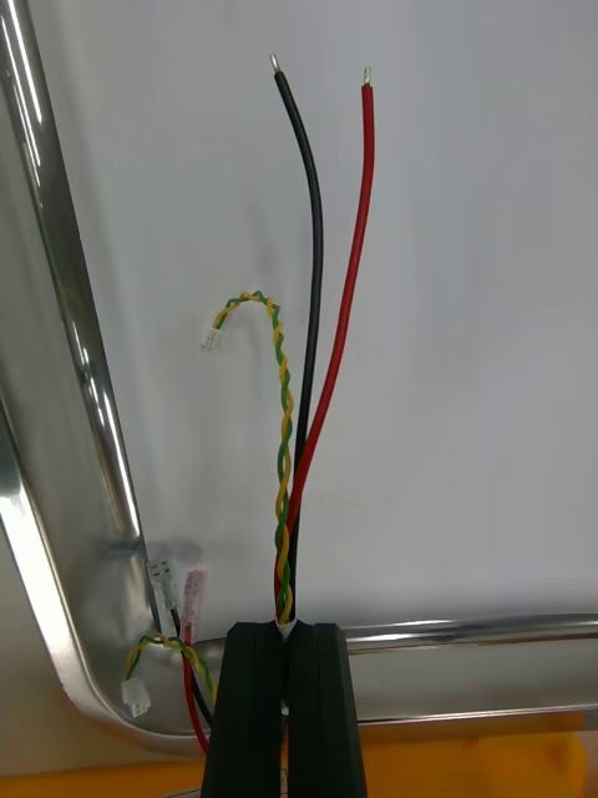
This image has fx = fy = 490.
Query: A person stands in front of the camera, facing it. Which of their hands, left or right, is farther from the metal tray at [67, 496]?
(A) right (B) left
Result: (B) left
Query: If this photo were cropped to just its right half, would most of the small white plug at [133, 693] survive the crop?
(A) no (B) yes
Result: (A) no
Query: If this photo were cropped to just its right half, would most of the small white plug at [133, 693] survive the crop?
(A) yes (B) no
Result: (B) no
